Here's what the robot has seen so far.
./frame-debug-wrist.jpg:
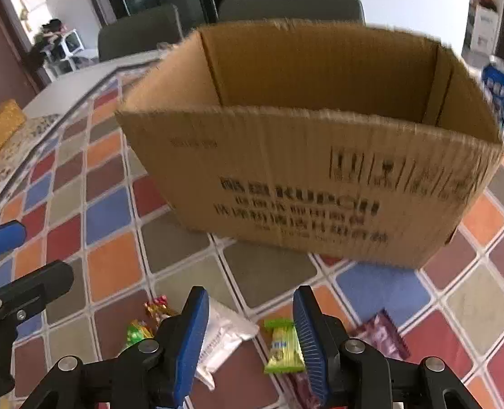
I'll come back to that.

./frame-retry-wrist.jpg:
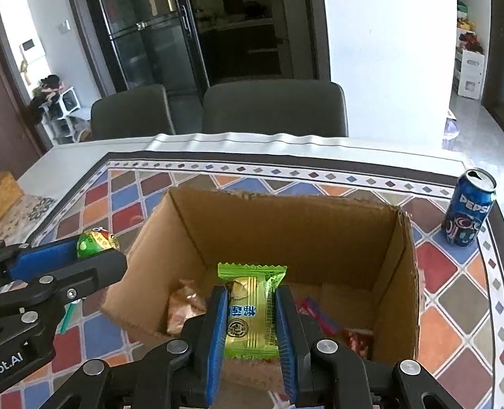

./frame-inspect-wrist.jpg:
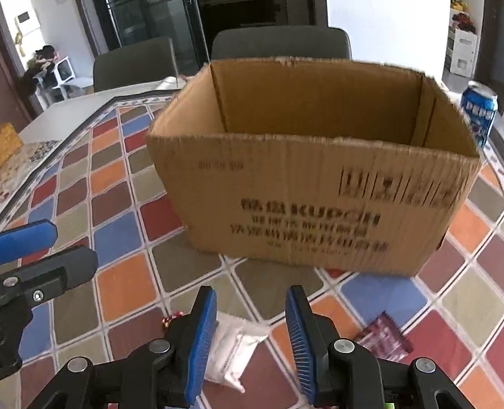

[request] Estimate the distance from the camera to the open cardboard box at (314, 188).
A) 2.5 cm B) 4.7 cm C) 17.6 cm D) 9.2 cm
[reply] C
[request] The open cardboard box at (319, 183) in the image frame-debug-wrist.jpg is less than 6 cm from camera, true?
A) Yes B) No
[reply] B
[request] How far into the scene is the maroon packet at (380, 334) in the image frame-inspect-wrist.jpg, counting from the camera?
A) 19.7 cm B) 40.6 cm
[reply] A
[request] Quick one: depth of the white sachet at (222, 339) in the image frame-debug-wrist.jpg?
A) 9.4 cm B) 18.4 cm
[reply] B
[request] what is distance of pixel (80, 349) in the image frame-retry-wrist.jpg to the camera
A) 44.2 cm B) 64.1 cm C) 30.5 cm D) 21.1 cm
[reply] C
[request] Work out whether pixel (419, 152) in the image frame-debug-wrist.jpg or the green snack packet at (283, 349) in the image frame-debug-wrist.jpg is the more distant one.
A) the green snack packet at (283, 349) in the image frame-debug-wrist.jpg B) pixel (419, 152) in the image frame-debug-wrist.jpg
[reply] A
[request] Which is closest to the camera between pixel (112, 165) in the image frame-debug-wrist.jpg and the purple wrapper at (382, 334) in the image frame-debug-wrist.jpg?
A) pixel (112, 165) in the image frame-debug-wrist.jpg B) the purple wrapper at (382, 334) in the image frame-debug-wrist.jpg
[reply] B
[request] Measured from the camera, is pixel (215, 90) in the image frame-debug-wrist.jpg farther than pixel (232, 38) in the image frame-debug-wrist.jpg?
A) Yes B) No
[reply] A
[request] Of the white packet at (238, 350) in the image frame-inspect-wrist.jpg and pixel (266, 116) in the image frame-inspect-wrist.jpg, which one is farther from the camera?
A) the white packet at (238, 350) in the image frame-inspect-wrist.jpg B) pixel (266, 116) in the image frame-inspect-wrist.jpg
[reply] B
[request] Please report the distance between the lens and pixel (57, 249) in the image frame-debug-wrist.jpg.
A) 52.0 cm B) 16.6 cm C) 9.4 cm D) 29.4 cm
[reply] D
